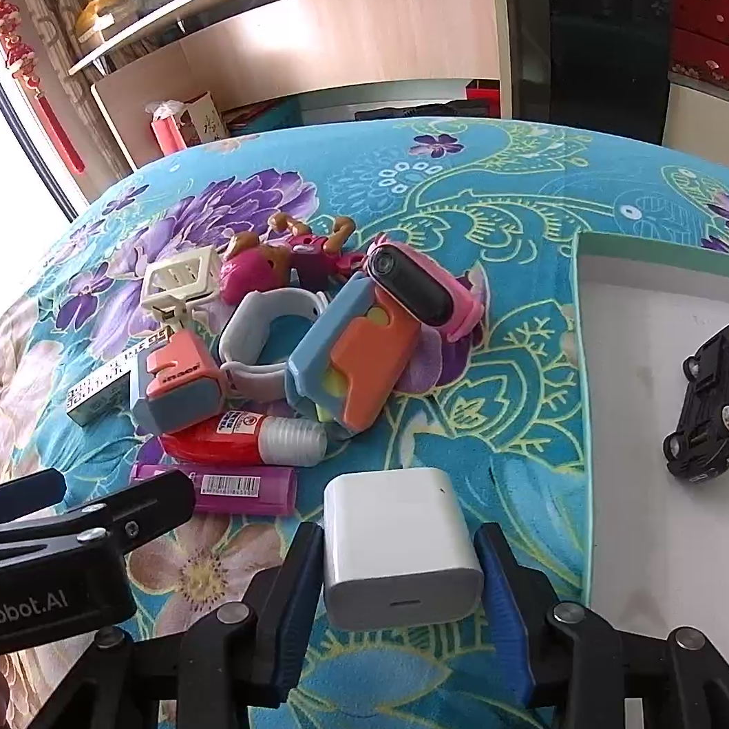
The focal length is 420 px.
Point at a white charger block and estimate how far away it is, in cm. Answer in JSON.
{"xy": [398, 550], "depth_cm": 10.5}
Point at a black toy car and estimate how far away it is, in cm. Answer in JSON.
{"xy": [716, 423], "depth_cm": 11.0}
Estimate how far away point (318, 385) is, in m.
0.155
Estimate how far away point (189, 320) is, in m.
0.217
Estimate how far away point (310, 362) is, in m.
0.155
